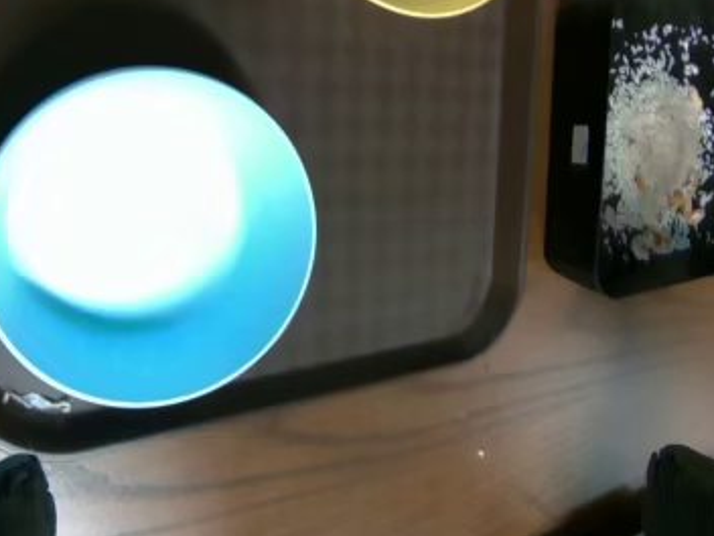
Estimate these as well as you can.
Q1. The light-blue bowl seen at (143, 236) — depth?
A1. Around 270 millimeters.

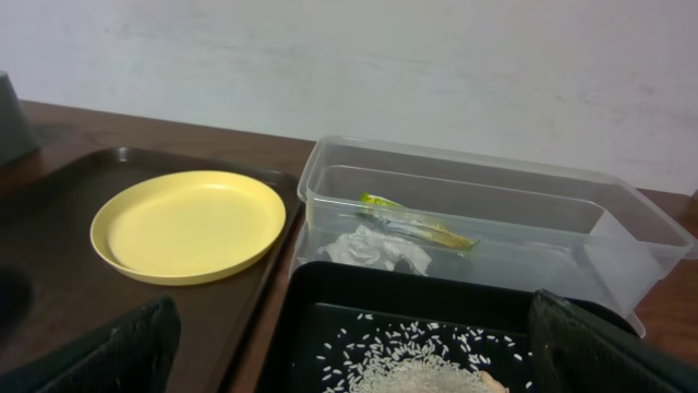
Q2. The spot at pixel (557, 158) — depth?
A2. Around 581 millimeters.

